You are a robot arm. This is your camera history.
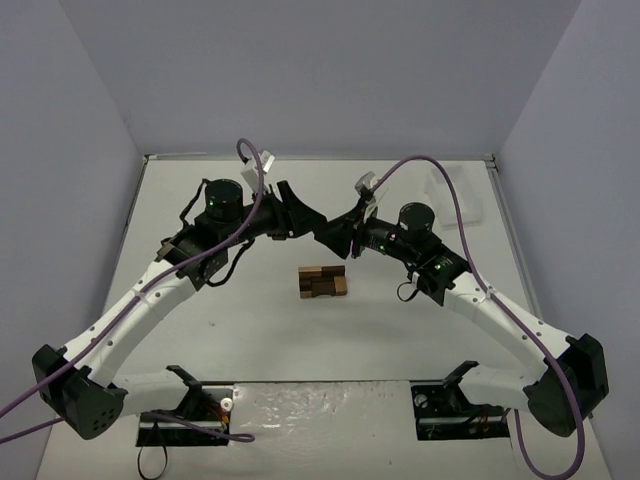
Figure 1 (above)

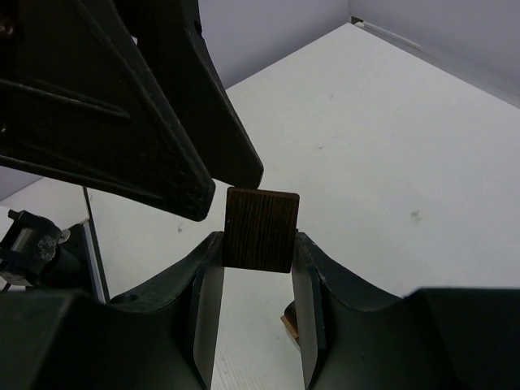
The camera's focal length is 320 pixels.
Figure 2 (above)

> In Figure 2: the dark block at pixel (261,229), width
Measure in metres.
0.029
